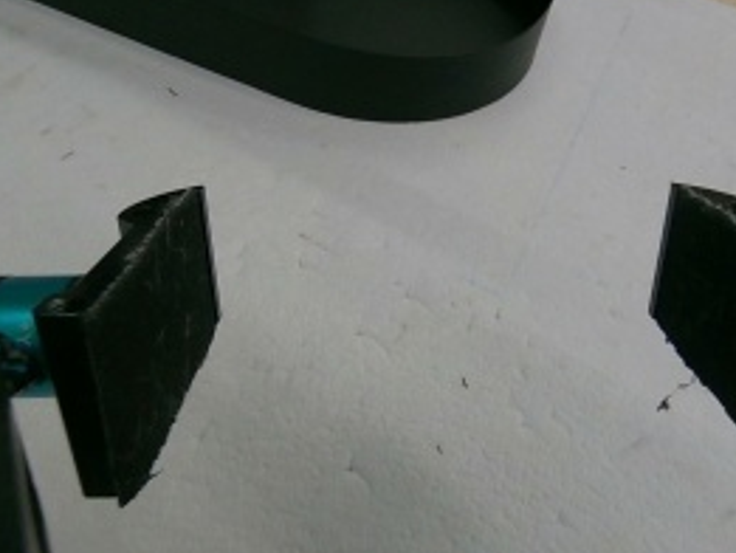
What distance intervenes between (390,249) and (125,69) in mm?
128

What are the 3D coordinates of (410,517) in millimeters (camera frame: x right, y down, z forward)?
(10, 57, 147)

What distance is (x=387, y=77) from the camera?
215 millimetres

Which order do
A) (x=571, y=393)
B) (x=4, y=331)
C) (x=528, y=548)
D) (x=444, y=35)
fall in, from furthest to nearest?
(x=444, y=35) > (x=571, y=393) > (x=528, y=548) > (x=4, y=331)

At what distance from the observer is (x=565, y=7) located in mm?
299

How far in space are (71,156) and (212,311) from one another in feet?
0.414

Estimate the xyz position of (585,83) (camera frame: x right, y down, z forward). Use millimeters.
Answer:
(95, -84, 261)

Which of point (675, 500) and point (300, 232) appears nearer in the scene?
point (675, 500)

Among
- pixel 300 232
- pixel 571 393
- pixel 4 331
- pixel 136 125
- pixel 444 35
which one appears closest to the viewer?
pixel 4 331

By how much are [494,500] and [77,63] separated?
21.3 cm

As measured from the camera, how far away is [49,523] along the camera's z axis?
0.139 metres

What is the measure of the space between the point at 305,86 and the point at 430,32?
0.261ft

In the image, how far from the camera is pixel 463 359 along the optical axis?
6.85 inches

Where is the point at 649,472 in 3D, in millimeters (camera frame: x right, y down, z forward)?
(74, 51, 160)

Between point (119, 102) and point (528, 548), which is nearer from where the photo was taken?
point (528, 548)

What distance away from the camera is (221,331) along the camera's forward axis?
6.76 inches

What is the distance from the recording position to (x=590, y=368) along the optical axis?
0.177 metres

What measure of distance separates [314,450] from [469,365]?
0.049 meters

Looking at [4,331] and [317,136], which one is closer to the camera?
[4,331]

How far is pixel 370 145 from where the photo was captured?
0.223m

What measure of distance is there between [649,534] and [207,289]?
0.403 ft

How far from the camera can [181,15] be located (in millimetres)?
223

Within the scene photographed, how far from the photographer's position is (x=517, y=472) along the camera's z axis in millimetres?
156
